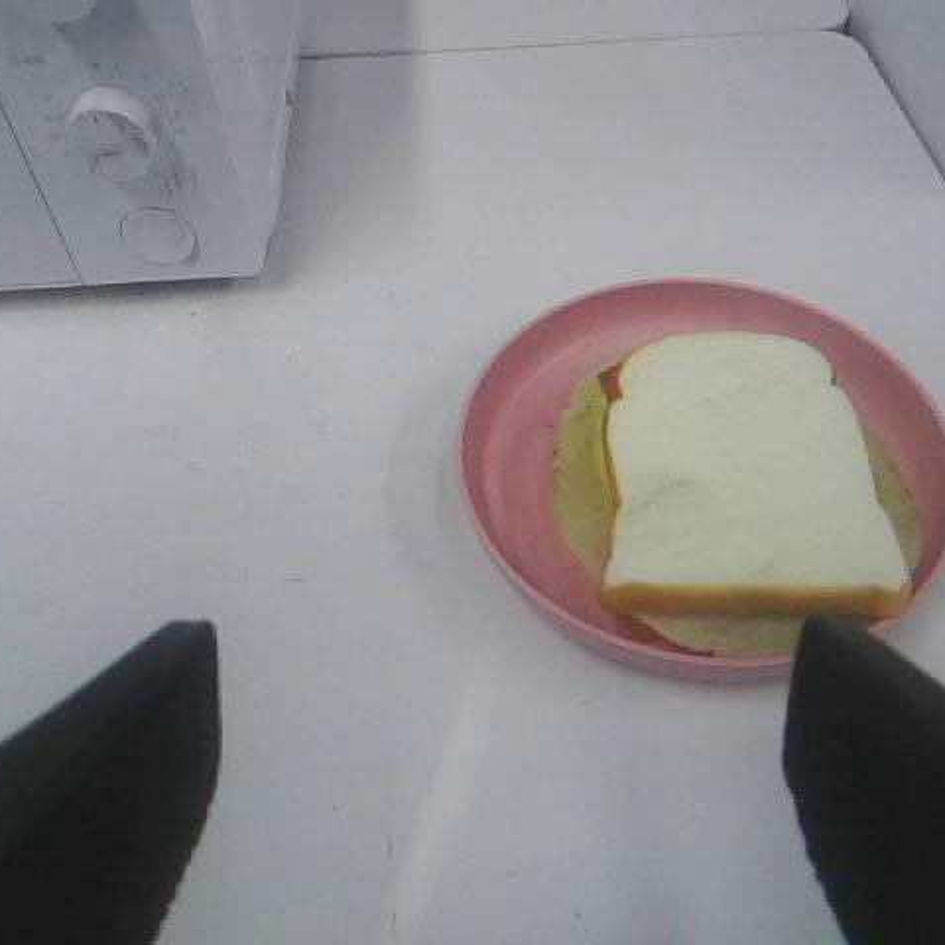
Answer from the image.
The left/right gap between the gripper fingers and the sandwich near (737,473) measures 9.5 cm to the right.
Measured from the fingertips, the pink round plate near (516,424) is 32.8 cm away.
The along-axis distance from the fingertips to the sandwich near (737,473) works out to 24.8 cm.
